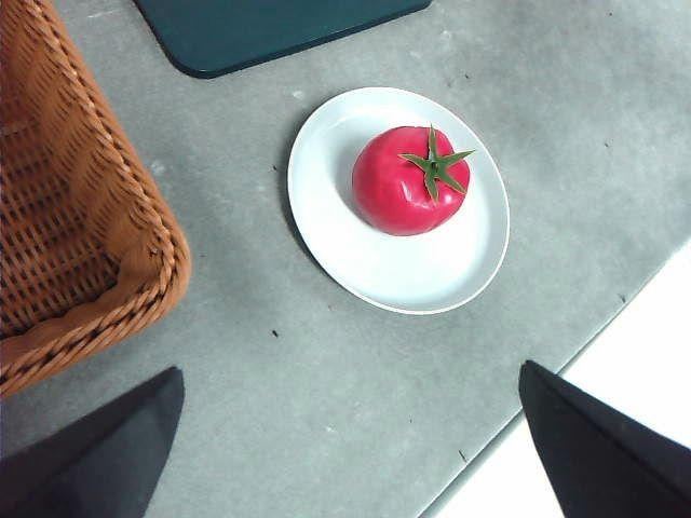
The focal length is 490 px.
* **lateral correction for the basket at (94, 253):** Left: 16 centimeters.
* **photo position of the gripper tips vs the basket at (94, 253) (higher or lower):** Lower.
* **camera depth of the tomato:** 33 centimeters.
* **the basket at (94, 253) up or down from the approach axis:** Down.
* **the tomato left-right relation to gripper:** Right.
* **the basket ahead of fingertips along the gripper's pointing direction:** 17 centimeters.
